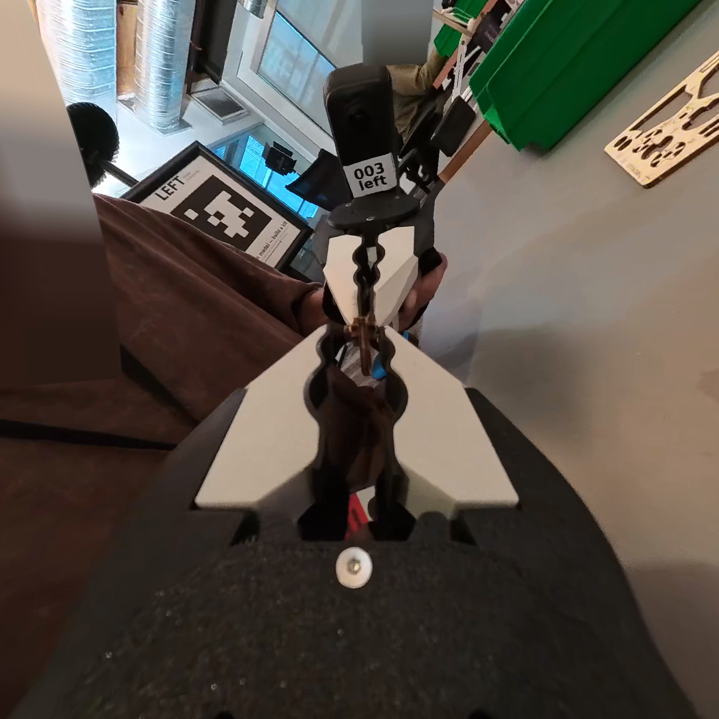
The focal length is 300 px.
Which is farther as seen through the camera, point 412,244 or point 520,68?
point 520,68

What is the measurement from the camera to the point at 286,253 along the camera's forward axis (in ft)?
2.321

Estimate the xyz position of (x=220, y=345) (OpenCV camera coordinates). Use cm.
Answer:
(-15.3, -1.6, 33.2)

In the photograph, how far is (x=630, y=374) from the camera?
14.8cm

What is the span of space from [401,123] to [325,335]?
2250 mm

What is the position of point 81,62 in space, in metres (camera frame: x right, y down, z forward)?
(-2.003, -2.137, 2.170)

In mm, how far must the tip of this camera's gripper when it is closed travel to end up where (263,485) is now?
98

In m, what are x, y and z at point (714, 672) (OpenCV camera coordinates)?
(0.102, 0.090, 0.087)

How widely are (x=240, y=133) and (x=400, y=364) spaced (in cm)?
509.7

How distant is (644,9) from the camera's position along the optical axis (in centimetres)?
26.1

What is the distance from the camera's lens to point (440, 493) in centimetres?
6.5

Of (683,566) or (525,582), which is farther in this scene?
(683,566)

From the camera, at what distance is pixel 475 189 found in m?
0.488

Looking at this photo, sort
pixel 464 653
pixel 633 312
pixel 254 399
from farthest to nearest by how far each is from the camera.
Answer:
pixel 633 312 → pixel 254 399 → pixel 464 653

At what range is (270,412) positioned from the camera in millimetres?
86

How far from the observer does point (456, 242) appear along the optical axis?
43.3cm

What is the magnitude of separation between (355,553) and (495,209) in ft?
1.418

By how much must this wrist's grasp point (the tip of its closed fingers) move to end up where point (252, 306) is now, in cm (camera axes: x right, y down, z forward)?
(-13.9, -5.3, 24.0)

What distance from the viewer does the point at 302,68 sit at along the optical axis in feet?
13.478

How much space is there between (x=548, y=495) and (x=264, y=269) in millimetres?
455

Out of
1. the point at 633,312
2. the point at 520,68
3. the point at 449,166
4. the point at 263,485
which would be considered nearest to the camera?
the point at 263,485

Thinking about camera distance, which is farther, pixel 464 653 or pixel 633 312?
pixel 633 312

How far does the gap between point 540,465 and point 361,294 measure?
0.123 metres

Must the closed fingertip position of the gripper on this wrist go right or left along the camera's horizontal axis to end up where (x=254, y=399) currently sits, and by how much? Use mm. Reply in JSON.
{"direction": "left", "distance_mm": 31}

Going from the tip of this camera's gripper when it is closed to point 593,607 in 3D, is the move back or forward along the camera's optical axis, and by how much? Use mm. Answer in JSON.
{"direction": "back", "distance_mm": 104}

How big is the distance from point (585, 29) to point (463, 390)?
0.392 m

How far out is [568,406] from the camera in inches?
6.52
